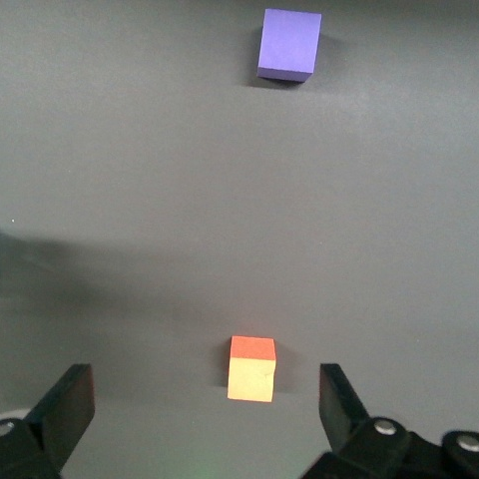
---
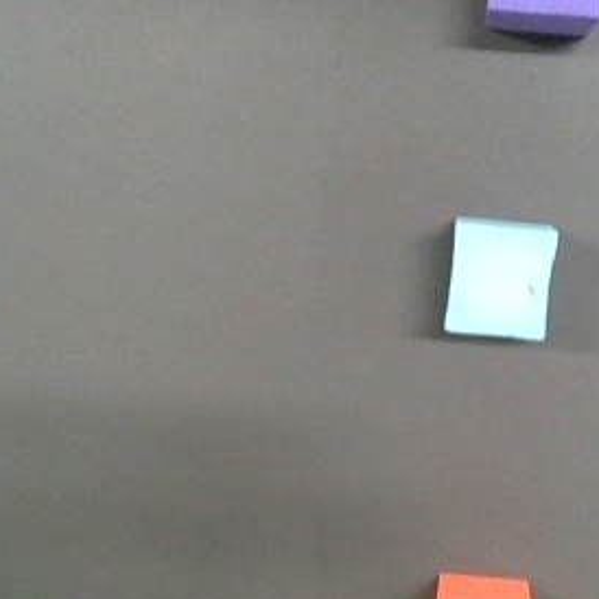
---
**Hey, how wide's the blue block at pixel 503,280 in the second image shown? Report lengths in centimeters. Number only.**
5.9

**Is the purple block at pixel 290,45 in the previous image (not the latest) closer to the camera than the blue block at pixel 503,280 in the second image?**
yes

